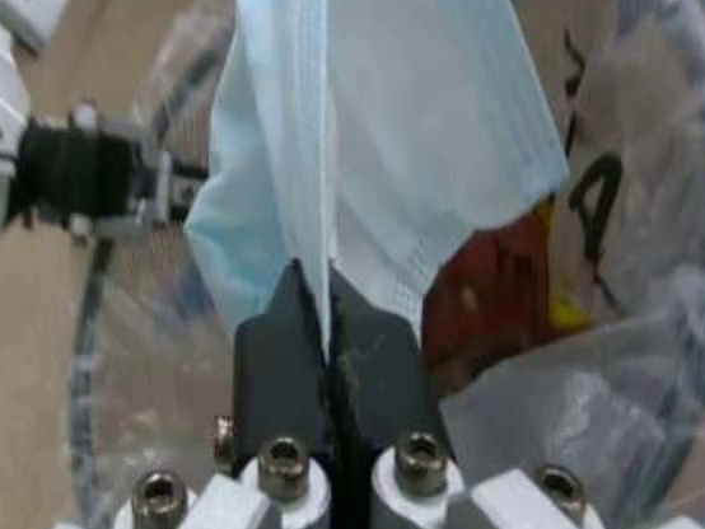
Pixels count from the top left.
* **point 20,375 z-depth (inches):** 32
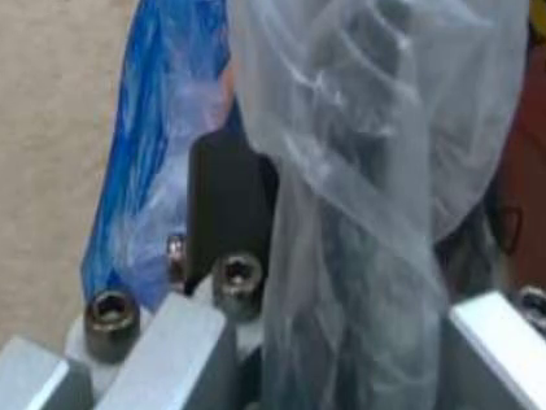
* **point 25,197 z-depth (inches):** 18
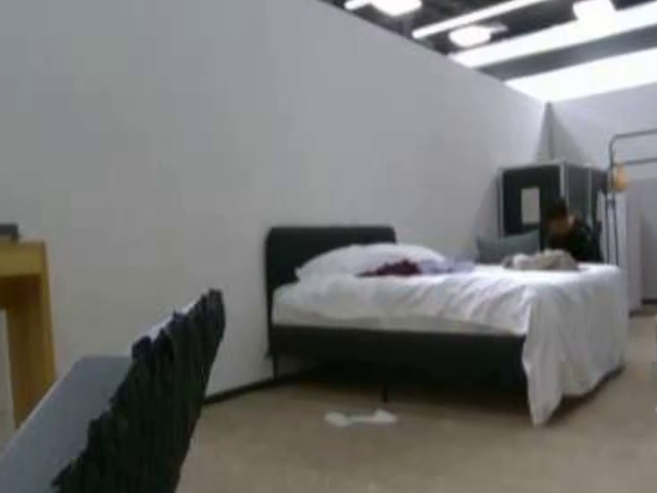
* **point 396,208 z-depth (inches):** 201
